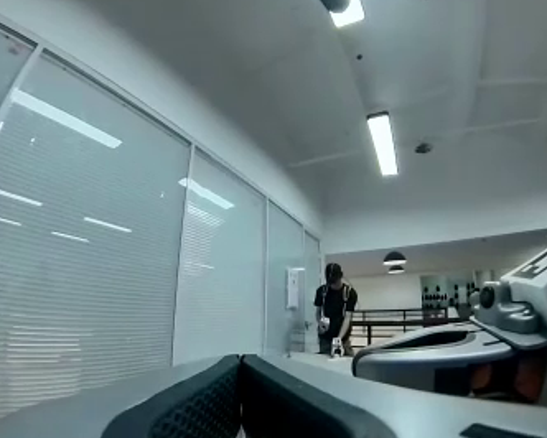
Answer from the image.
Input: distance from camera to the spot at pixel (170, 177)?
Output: 4.8 feet
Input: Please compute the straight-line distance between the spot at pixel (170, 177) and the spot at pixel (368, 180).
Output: 11.3 feet
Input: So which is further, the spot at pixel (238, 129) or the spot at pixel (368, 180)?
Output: the spot at pixel (368, 180)
